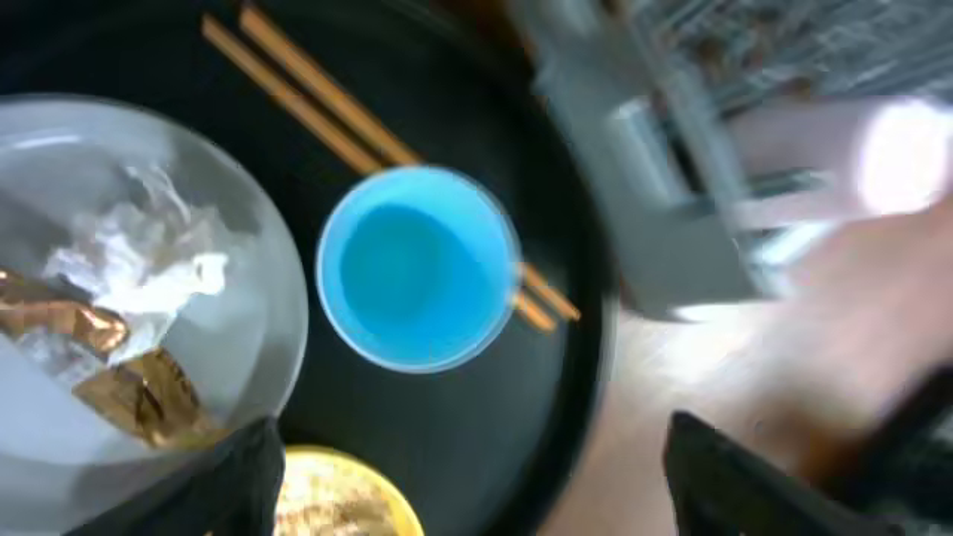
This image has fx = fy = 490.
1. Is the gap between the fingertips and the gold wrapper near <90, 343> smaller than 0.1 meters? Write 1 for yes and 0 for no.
0
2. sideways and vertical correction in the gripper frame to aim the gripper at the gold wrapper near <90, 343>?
left: 0.190 meters, then down: 0.064 meters
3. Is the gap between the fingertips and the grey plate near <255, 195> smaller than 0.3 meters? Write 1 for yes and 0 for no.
1
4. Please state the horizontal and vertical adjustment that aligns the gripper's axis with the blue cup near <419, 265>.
left: 0.028 meters, then down: 0.029 meters
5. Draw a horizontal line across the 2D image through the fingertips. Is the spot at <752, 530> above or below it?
below
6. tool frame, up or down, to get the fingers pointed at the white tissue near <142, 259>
down
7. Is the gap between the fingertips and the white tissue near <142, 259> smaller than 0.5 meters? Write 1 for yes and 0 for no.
1
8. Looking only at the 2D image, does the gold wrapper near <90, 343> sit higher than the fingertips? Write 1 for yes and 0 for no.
1
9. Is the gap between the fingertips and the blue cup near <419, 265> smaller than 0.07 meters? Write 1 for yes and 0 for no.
0
